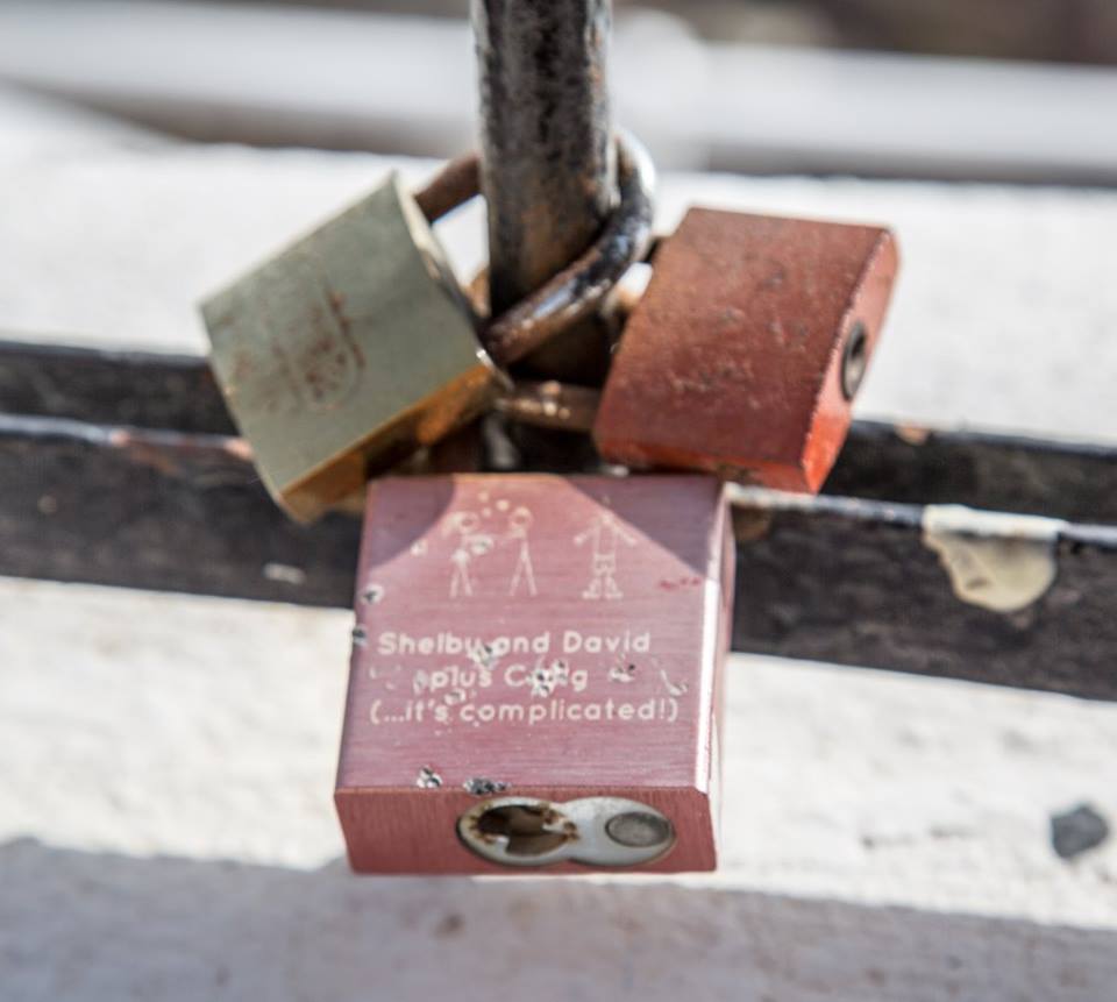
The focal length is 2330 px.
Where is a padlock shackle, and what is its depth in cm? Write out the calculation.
Pixel: (573, 278)
Endpoints: (479, 320), (652, 201)
Size in the image = sqrt((652 - 479)**2 + (320 - 201)**2) = 210 px
Real size ~ 2.4 cm
Distance = focal length * real size / size in the image = 2330 * 2.4 / 210 = 26.6 cm
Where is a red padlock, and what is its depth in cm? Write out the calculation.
Pixel: (535, 674)
Endpoints: (438, 869), (637, 478)
Size in the image = sqrt((637 - 438)**2 + (869 - 478)**2) = 439 px
Real size ~ 4.7 cm
Distance = focal length * real size / size in the image = 2330 * 4.7 / 439 = 24.9 cm
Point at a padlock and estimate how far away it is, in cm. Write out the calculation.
Pixel: (388, 333)
Endpoints: (237, 420), (653, 183)
Size in the image = sqrt((653 - 237)**2 + (420 - 183)**2) = 479 px
Real size ~ 5.5 cm
Distance = focal length * real size / size in the image = 2330 * 5.5 / 479 = 26.8 cm
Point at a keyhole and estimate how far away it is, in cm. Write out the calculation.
Pixel: (526, 828)
Endpoints: (477, 822), (573, 835)
Size in the image = sqrt((573 - 477)**2 + (835 - 822)**2) = 97 px
Real size ~ 1.1 cm
Distance = focal length * real size / size in the image = 2330 * 1.1 / 97 = 26.4 cm
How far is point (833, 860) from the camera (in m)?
0.289
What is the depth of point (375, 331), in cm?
26.8
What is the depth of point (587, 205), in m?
0.269
